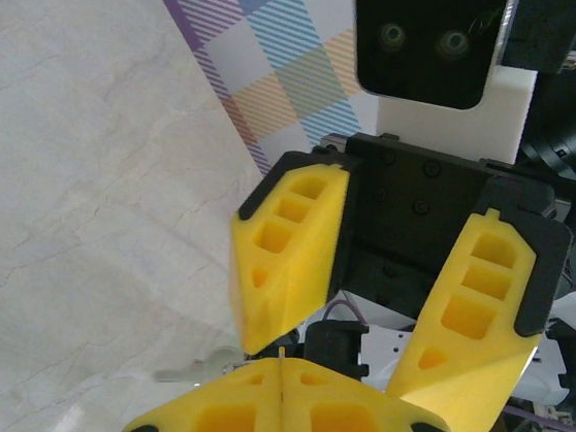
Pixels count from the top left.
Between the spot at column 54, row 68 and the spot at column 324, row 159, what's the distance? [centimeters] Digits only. 36.7
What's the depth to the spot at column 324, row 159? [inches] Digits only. 5.8
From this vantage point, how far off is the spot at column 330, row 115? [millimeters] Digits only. 655
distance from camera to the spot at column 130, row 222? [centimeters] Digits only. 41.8
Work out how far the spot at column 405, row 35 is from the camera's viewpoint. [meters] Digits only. 0.122
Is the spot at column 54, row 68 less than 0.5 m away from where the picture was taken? Yes.
